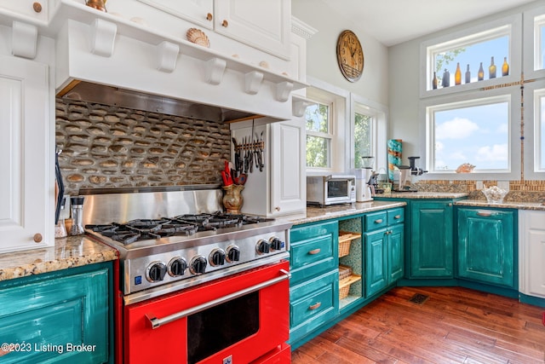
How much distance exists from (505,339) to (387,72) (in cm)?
344

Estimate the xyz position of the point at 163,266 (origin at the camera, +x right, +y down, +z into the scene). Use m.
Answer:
(-0.43, 0.34, 1.22)

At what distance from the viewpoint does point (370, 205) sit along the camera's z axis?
301 cm

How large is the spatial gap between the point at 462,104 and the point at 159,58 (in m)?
3.80

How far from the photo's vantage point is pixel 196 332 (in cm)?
135

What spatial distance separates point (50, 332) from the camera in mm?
1039

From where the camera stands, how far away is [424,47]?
4043mm

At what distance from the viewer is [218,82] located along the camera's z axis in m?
1.64

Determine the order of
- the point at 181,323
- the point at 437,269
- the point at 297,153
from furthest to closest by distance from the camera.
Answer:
1. the point at 437,269
2. the point at 297,153
3. the point at 181,323

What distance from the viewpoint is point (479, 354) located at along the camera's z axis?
2.04m

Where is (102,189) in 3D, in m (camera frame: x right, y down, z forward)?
(-0.93, 0.04, 1.68)

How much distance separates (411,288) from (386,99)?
8.31 feet

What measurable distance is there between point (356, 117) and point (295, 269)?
261 centimetres

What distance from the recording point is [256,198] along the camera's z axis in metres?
2.18

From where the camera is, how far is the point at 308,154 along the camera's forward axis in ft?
10.8

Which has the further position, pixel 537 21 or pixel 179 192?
pixel 537 21

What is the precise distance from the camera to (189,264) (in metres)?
1.32

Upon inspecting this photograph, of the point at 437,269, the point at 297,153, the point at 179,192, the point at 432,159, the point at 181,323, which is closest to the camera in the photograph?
the point at 181,323

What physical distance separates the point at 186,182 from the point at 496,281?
3.09 metres

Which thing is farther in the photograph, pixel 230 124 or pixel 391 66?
pixel 391 66

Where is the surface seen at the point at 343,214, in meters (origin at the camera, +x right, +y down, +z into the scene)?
(0.55, 0.25, 2.37)

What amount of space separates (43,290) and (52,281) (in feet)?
0.11

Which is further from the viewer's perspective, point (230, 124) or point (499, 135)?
point (499, 135)
